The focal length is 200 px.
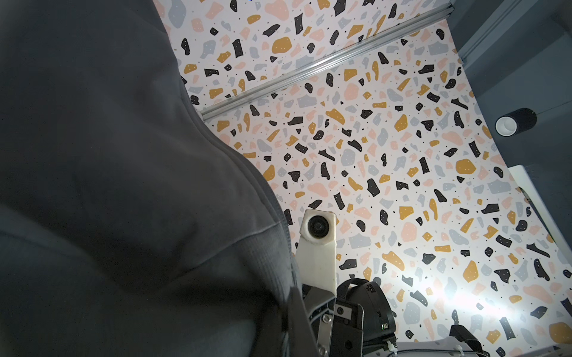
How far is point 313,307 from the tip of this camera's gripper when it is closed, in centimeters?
6.7

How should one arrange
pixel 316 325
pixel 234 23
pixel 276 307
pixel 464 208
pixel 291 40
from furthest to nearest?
1. pixel 464 208
2. pixel 291 40
3. pixel 234 23
4. pixel 316 325
5. pixel 276 307

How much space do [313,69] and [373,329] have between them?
743 mm

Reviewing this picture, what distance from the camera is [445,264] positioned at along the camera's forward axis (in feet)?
2.117

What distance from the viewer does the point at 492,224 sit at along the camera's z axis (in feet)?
2.154

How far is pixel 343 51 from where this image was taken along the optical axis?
2.339ft

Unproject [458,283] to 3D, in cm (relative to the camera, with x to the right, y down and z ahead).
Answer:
(56.1, 27.9, 63.3)

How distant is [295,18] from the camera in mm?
541

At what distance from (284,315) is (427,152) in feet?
2.711

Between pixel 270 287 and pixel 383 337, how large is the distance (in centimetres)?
22.5

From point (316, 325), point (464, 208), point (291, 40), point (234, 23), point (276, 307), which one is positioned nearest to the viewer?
point (276, 307)

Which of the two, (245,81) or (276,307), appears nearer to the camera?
(276,307)

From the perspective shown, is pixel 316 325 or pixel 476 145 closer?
pixel 316 325

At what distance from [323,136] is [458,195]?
49.5 cm

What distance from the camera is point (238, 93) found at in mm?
718

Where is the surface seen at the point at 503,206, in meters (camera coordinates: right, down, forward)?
(0.738, 0.053, 0.664)

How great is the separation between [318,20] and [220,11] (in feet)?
0.916

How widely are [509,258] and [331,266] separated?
81.2 cm

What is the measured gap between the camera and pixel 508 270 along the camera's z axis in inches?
24.68

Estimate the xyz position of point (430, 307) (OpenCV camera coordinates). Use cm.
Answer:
(46.7, 34.8, 62.7)

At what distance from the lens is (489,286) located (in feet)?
2.047

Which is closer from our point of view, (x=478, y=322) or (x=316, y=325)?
(x=316, y=325)

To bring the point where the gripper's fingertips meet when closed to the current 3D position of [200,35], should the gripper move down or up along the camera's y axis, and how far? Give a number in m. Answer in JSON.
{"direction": "up", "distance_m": 0.402}

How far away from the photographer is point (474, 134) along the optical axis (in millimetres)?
704

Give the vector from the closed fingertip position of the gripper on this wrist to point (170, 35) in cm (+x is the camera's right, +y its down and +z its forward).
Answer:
(-25.7, -38.4, 37.1)

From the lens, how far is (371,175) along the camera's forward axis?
70.3 cm

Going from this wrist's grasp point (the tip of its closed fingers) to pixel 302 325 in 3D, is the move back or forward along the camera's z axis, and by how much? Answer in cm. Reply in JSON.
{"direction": "back", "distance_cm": 2.5}
